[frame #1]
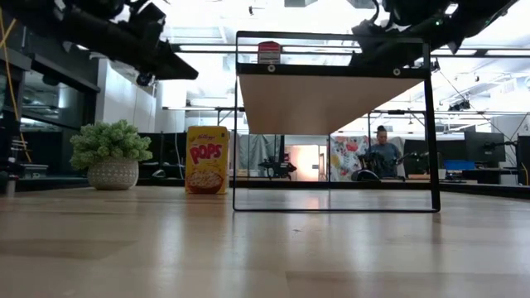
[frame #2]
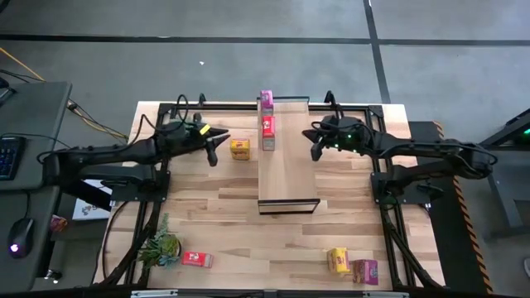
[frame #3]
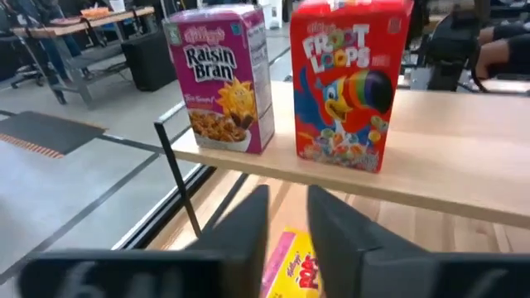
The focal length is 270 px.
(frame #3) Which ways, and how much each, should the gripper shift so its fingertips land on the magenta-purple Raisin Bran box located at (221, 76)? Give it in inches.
1.9 inches to the left; 1.5 inches up; 5.2 inches forward
